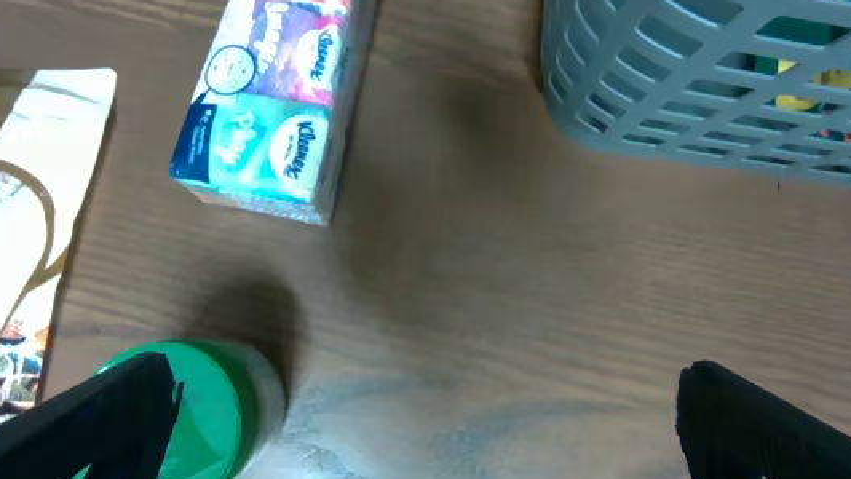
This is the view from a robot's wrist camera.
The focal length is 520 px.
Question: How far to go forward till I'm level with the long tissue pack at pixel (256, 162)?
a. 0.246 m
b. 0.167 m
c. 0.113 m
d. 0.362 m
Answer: b

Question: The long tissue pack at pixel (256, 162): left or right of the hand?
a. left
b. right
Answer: a

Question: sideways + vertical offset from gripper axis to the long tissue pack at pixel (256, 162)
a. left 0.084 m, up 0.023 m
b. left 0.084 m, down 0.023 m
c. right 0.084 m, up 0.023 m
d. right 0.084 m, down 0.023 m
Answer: b

